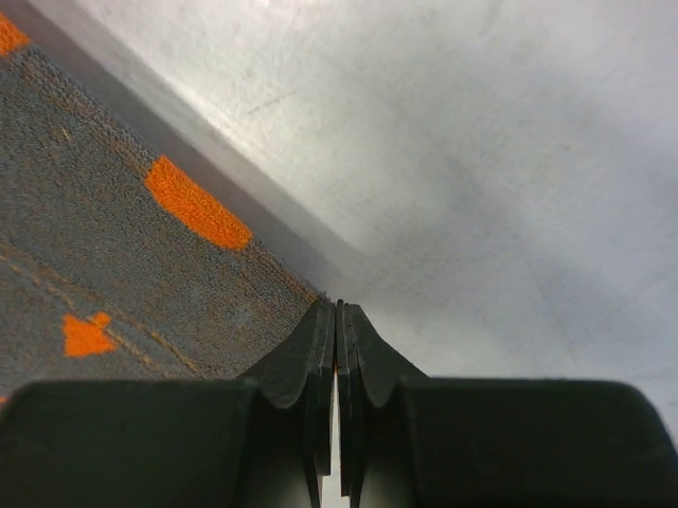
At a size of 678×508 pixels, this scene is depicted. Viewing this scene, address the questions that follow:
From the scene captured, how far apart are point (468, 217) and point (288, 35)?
0.091 meters

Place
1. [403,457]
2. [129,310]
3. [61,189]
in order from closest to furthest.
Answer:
[403,457] < [61,189] < [129,310]

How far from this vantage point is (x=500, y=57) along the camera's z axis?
0.135m

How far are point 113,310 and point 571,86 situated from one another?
19.7 cm

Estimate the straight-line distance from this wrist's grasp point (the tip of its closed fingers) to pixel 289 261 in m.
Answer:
0.032

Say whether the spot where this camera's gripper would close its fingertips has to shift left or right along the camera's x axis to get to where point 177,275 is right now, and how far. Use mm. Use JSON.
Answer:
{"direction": "left", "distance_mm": 63}

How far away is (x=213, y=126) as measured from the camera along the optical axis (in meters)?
0.148

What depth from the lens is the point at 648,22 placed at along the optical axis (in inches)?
5.07

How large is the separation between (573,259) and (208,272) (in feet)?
0.488

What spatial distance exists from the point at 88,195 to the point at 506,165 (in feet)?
0.514

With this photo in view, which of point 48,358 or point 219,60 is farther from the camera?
point 48,358

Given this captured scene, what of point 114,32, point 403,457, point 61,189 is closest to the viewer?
point 403,457

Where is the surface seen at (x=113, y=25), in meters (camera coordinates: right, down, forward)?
(-0.073, -0.074, 0.135)

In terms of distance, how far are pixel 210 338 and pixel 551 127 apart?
15.9cm

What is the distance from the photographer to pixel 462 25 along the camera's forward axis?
13.1cm

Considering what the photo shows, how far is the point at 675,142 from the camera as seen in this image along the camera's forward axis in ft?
0.475

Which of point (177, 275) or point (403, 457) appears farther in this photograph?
point (177, 275)

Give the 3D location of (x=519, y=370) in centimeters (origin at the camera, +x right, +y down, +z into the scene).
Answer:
(8.6, 5.6, 19.5)

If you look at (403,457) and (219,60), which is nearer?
(403,457)

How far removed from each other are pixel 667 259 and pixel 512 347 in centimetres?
7.1

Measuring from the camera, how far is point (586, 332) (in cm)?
18.3

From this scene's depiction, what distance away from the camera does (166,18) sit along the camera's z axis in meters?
0.133

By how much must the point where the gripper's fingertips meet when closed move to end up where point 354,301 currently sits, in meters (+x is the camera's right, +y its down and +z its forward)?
(0.010, 0.002, 0.031)

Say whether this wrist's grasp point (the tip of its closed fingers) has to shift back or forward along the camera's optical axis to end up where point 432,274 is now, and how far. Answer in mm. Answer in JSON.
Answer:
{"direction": "forward", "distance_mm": 24}

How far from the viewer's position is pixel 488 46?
0.134 metres

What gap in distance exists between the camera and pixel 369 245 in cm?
16.8

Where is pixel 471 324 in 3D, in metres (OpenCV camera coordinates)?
(0.060, 0.032, 0.184)
